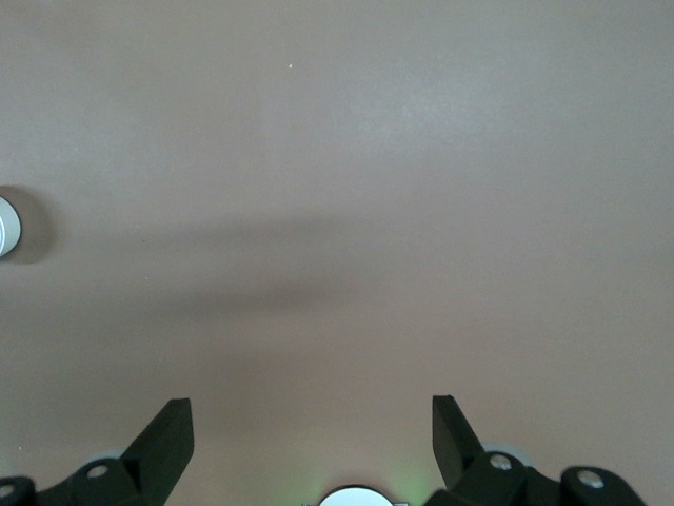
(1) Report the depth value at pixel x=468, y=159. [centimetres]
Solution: 57.8 centimetres.
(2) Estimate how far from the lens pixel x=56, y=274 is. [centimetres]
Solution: 64.4 centimetres.
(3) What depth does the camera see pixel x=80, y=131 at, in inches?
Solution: 23.3 inches.
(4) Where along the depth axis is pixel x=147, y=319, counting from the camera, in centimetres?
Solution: 65.6 centimetres.
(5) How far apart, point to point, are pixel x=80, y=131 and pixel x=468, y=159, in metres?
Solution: 0.564 metres.
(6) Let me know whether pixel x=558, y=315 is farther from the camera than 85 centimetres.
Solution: No.
